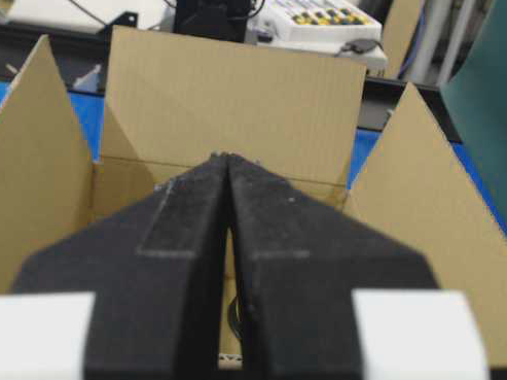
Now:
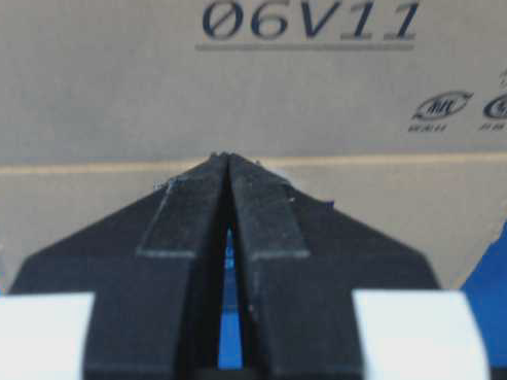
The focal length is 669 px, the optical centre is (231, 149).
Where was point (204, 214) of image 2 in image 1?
on the gripper
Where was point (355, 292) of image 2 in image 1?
on the gripper
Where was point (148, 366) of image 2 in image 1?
on the gripper
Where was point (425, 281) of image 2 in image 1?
on the gripper
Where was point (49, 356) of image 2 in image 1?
on the gripper
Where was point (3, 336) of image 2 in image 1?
on the gripper
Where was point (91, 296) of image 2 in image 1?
on the gripper
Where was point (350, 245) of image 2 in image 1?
on the gripper
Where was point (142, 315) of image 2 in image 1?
on the gripper
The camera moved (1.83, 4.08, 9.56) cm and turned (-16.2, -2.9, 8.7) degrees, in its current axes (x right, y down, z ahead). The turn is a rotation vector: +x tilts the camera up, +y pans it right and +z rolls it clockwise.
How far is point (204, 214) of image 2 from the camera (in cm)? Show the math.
In image 1: it moves with the camera, so can't triangulate
Depth by eye ~ 11.4 cm
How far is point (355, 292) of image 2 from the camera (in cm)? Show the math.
In image 1: it moves with the camera, so can't triangulate
Depth by eye ~ 8.4 cm
